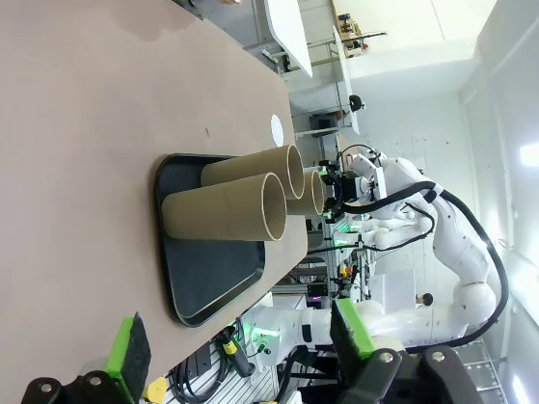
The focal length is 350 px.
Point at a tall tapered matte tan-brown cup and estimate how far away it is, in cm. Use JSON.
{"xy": [244, 209], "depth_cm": 40.9}
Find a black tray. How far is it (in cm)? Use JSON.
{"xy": [207, 272], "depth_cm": 57.0}
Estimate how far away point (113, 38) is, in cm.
41.9
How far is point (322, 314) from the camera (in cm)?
97.3
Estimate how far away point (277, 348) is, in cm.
96.4
